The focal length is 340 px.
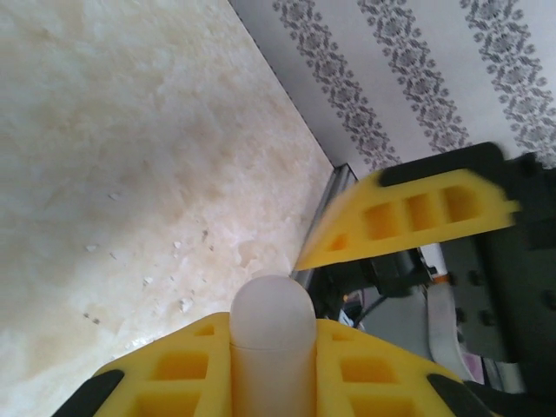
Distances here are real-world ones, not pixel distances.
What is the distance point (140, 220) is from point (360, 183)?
0.247 m

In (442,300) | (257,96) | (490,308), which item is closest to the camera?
(490,308)

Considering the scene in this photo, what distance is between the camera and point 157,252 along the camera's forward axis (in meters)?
0.310

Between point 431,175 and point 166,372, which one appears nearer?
point 166,372

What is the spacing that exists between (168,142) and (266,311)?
324 mm

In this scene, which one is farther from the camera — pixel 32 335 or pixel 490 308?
pixel 32 335

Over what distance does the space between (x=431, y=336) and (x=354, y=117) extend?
1.711 ft

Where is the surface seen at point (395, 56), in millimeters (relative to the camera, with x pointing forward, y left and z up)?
(620, -226, 282)

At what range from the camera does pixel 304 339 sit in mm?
76

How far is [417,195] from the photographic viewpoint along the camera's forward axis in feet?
0.344

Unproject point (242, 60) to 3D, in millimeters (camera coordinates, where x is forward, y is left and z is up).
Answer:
(558, 48, 247)

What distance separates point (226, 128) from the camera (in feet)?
1.503

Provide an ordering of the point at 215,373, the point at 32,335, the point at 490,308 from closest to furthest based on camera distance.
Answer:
1. the point at 215,373
2. the point at 490,308
3. the point at 32,335

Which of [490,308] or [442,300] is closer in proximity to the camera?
[490,308]

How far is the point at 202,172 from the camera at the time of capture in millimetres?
392

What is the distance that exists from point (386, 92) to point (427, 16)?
5.49 inches

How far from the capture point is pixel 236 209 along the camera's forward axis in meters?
0.417

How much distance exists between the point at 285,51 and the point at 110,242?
1.802 ft

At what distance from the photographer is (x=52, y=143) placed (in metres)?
0.268

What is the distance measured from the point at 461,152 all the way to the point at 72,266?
0.258 meters

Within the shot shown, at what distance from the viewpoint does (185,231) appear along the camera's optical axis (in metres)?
0.344

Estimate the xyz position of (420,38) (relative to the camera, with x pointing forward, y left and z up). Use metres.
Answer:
(0.591, -0.260, 0.302)

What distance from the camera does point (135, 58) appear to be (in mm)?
370
